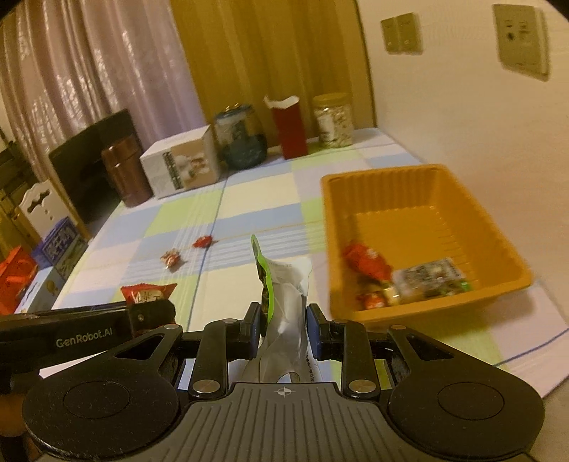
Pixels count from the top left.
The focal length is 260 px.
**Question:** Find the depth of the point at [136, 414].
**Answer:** Roughly 42 millimeters.

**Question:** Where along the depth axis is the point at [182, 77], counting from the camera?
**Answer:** 1235 millimeters.

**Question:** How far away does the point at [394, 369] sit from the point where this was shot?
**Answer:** The depth is 71 millimeters.

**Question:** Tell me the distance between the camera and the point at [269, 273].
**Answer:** Close to 140 millimeters.

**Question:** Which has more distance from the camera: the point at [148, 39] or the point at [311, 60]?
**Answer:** I'd go with the point at [148, 39].

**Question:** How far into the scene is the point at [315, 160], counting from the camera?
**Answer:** About 623 millimeters.

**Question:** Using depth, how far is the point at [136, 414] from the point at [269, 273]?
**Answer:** Looks like 103 millimeters.

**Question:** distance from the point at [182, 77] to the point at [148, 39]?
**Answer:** Roughly 366 millimeters in a straight line.

